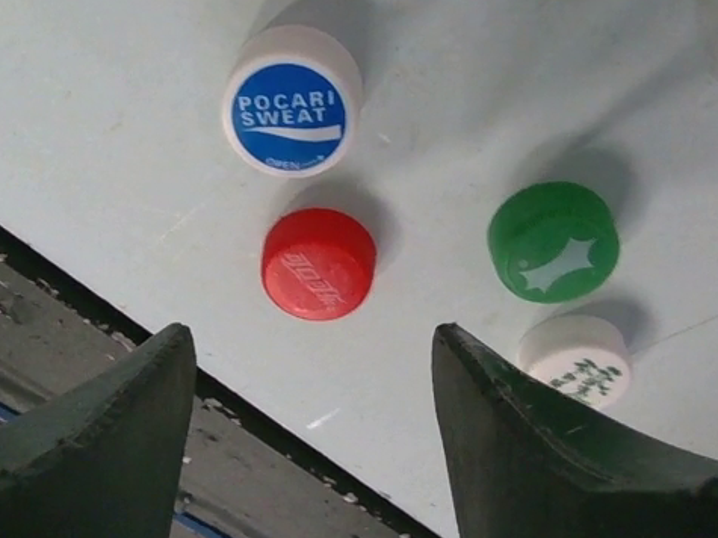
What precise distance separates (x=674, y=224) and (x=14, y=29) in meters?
0.16

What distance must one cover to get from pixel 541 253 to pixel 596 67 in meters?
0.04

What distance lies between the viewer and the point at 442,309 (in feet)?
0.61

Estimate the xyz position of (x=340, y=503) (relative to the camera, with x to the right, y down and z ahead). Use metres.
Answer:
(-0.007, 0.087, 0.243)

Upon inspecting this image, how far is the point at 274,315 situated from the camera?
0.617 ft

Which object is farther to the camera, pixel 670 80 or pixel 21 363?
pixel 21 363

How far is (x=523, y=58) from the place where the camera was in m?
0.14

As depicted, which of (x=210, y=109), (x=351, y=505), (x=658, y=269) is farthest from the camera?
(x=351, y=505)

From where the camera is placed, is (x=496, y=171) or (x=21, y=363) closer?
(x=496, y=171)

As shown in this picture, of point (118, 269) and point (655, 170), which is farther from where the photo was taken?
point (118, 269)

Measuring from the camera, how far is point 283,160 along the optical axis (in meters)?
0.14

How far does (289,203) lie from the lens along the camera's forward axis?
6.47 inches

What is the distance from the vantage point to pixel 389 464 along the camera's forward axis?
0.755 feet

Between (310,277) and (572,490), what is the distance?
0.11 meters

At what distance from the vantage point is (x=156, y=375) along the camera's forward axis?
11.2cm

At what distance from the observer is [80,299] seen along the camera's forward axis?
186 millimetres

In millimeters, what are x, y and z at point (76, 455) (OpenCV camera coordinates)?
(-34, 23, 77)

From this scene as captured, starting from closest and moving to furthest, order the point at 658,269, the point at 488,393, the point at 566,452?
1. the point at 566,452
2. the point at 488,393
3. the point at 658,269

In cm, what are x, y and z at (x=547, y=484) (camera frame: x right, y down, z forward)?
(2.1, 2.4, 7.4)

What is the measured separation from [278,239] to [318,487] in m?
0.11

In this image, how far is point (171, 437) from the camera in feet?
0.40

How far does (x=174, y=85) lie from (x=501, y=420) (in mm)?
103

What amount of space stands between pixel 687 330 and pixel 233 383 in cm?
13.4
